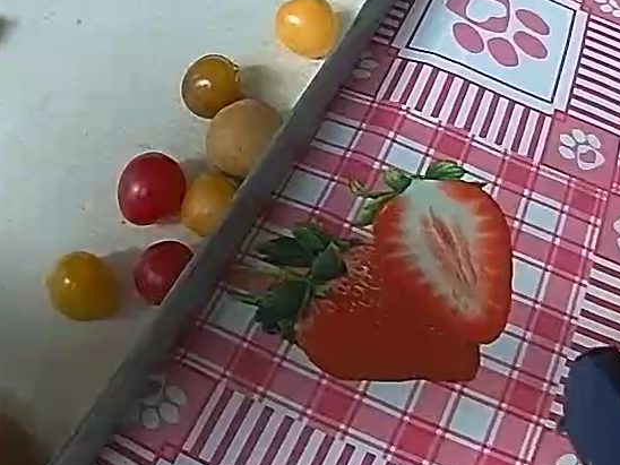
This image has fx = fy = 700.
Considering only the image's vertical axis, the way the pale round fruit at (x=241, y=132) lies from the yellow tomato at (x=84, y=285) is up.
In this photo, the way the pale round fruit at (x=241, y=132) must go, left or right, to reach the yellow tomato at (x=84, y=285) is left.
